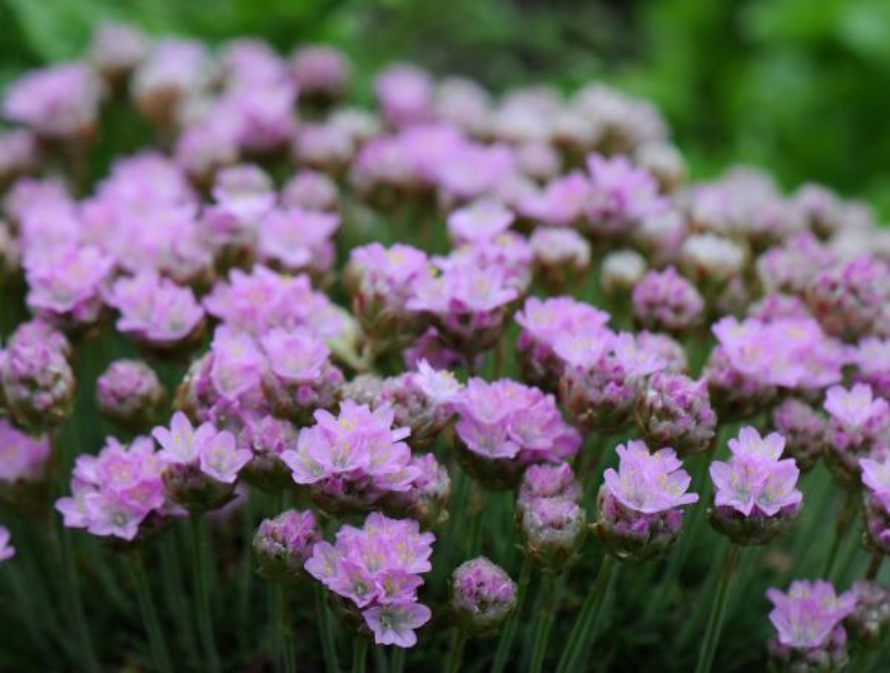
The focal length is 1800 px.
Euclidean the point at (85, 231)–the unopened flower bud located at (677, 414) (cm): 13.7
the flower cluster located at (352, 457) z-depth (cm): 28.2
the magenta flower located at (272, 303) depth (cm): 32.6
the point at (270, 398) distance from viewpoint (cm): 30.3
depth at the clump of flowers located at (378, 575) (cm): 27.5
